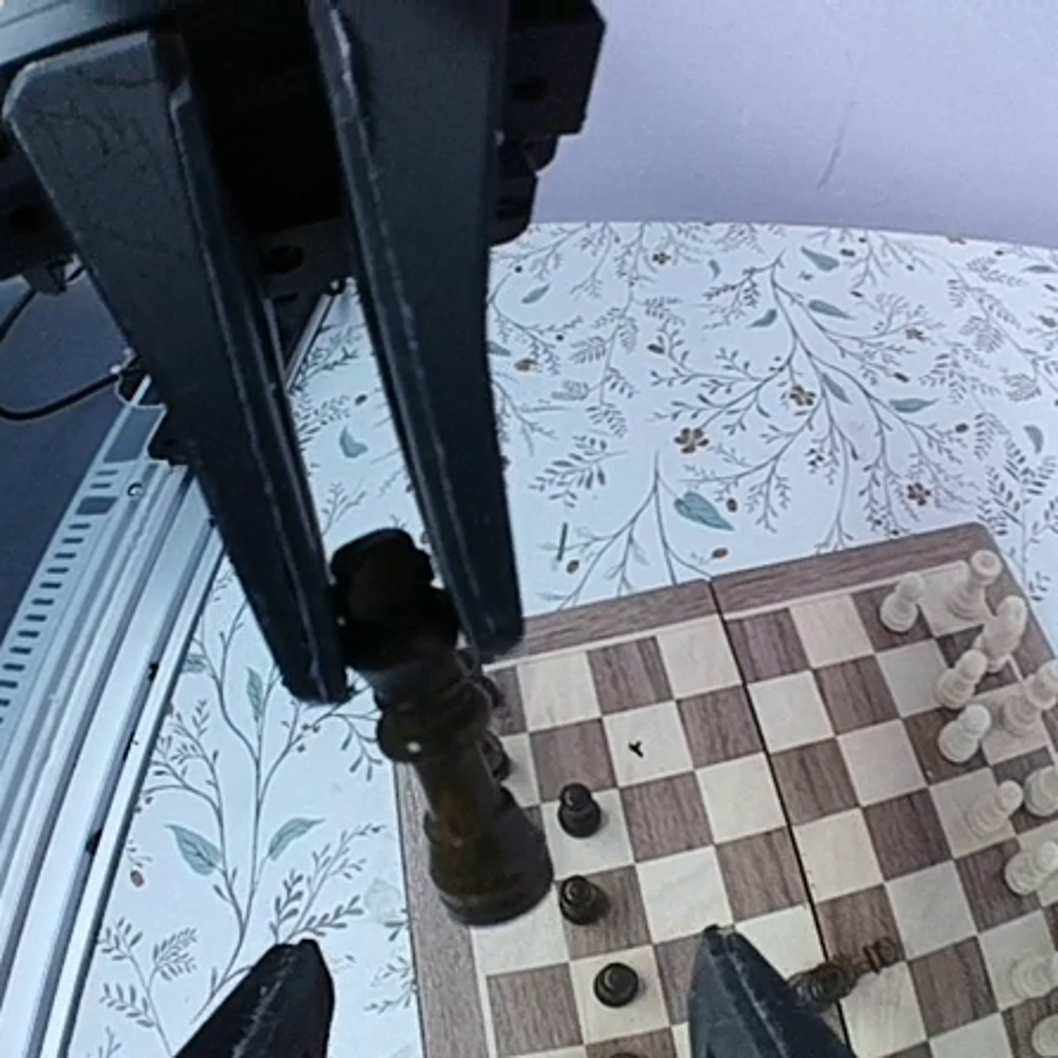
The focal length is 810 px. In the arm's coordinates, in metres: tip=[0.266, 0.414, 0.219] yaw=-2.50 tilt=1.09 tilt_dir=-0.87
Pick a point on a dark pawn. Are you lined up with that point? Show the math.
Dark pawn: at (577, 817)
Where the gripper would land if lowered straight down: (573, 1044)
Error right in the picture ~ 0.007 m
Error up in the picture ~ 0.080 m
Picture right, in the arm's axes = (cos(yaw), sin(yaw)) = (cos(-2.50), sin(-2.50)) = (-0.801, -0.598)
Picture up, in the arm's axes = (-sin(yaw), cos(yaw)) = (0.598, -0.801)
Move = error right * picture right + error up * picture up = 0.007 * (-0.801, -0.598) + 0.080 * (0.598, -0.801) = (0.042, -0.068) m
New position = tip + move = (0.266, 0.414) + (0.042, -0.068) = (0.308, 0.346) m
Length of the move = sqrt(0.042**2 + (-0.068)**2) = 0.080 m
Lined up (within 0.02 m)? 0.080 >= 0.02, so no
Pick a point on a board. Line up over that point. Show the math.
Board: at (746, 722)
Where the gripper would land if lowered straight down: (573, 1044)
Error right in the picture ~ 0.075 m
Error up in the picture ~ 0.115 m
Picture right, in the arm's axes = (cos(yaw), sin(yaw)) = (cos(-2.50), sin(-2.50)) = (-0.801, -0.598)
Picture up, in the arm's axes = (-sin(yaw), cos(yaw)) = (0.598, -0.801)
Move = error right * picture right + error up * picture up = 0.075 * (-0.801, -0.598) + 0.115 * (0.598, -0.801) = (0.009, -0.137) m
New position = tip + move = (0.266, 0.414) + (0.009, -0.137) = (0.275, 0.277) m
Length of the move = sqrt(0.009**2 + (-0.137)**2) = 0.137 m
Lined up already (within 0.02 m)? 0.137 >= 0.02, so no
